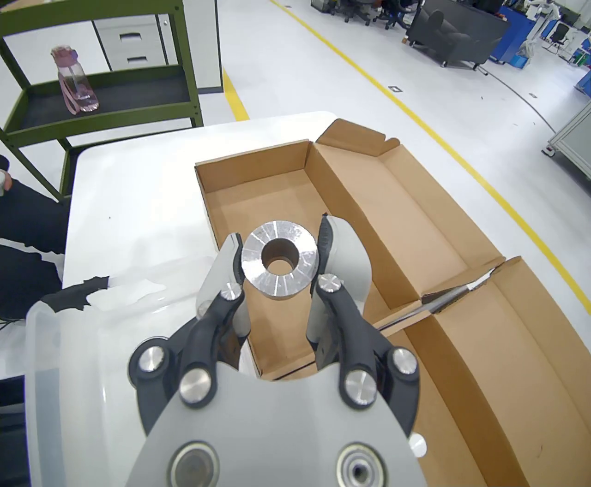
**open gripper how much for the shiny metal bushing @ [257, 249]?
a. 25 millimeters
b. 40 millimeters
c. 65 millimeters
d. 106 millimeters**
b. 40 millimeters

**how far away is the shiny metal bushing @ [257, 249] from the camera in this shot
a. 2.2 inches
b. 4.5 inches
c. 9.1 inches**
b. 4.5 inches

